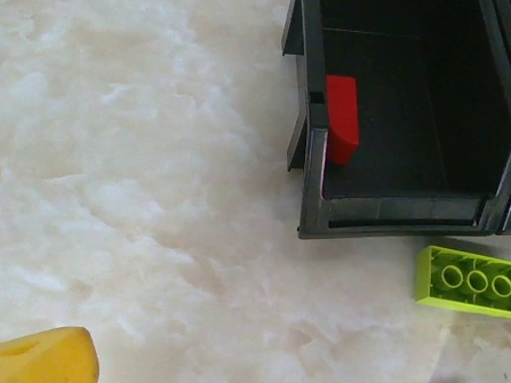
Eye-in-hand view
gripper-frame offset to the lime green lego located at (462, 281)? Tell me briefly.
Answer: You'd move 8.3 cm right, 9.1 cm down and 14.3 cm forward.
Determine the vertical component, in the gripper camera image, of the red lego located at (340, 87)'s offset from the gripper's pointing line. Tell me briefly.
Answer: Estimate: 0.6 cm up.
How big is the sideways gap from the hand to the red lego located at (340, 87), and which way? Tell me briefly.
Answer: Roughly 1.3 cm right.
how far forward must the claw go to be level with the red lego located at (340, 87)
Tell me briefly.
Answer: 21.1 cm along the approach axis.
